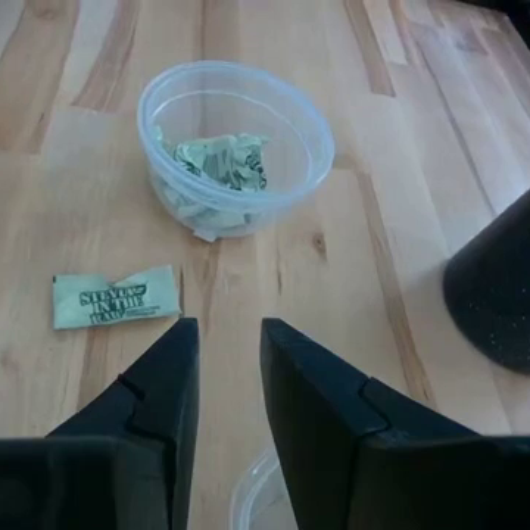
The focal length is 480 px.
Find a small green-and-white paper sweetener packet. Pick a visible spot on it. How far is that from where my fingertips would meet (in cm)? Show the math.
Where the fingertips would meet: at (241, 345), depth ~ 10.9 cm
Small green-and-white paper sweetener packet: at (94, 302), depth ~ 23.4 cm
Forward = object depth - fingertip depth = 23.4 - 10.9 = 12.5 cm
Right of the fingertips ~ -5.9 cm
Down from the fingertips ~ 0.1 cm
Distance = sqrt(forward**2 + right**2 + down**2) = sqrt(12.5**2 + (-5.9)**2 + 0.1**2) = 13.8 cm
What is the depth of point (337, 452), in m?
0.065
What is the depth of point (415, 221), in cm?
31.6
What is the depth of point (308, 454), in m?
0.077
